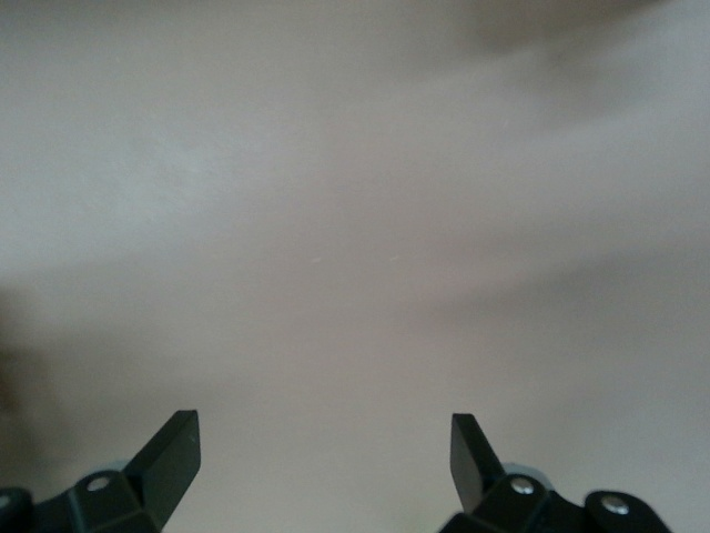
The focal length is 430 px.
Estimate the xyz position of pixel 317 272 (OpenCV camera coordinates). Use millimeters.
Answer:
(-51, 6, 548)

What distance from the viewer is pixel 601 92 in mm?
503

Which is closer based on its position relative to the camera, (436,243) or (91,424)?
(436,243)

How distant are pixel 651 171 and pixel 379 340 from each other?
0.40 m

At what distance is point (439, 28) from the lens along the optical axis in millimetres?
491

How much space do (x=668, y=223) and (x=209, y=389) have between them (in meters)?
0.63

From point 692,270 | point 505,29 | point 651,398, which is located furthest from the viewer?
point 651,398

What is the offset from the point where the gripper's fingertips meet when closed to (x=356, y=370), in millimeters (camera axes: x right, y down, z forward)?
(9, 77, 411)

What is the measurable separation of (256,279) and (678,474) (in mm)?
646

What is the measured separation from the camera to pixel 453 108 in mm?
508

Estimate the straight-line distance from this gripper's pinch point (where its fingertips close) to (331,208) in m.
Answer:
0.39

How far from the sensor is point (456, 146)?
517 millimetres

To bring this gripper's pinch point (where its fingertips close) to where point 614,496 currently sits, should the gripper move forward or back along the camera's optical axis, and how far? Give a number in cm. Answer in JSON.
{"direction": "back", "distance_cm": 6.7}

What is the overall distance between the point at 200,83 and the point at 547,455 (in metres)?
0.67

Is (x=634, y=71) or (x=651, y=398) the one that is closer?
(x=634, y=71)

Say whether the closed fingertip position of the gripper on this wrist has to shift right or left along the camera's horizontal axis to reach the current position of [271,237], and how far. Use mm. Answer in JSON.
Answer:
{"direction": "left", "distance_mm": 98}

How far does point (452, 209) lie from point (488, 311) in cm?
14.2

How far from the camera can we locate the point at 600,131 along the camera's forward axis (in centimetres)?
51.2

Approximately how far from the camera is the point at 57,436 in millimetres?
598

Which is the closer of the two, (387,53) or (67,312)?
(387,53)

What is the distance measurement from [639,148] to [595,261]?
0.475 feet

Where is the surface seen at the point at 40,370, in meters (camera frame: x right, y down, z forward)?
(-0.432, 0.139, 0.578)

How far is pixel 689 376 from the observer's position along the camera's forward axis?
572 millimetres

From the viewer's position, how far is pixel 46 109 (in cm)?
51.2

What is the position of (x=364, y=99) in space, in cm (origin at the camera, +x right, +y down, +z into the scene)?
(0.8, -20.0, 50.7)

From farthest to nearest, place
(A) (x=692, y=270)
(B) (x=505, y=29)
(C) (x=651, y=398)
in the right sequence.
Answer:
(C) (x=651, y=398), (A) (x=692, y=270), (B) (x=505, y=29)

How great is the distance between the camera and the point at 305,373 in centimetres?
57.6
